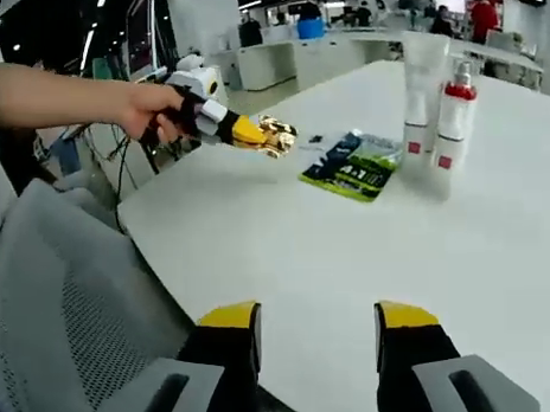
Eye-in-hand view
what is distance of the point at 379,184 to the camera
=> Around 29.3 centimeters
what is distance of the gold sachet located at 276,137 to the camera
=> Around 33.2 centimeters
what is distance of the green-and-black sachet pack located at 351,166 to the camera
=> Around 33.2 centimeters
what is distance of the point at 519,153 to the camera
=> Around 26.8 centimeters
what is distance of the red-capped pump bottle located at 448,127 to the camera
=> Around 19.9 centimeters
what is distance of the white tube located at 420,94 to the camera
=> Around 22.6 centimeters
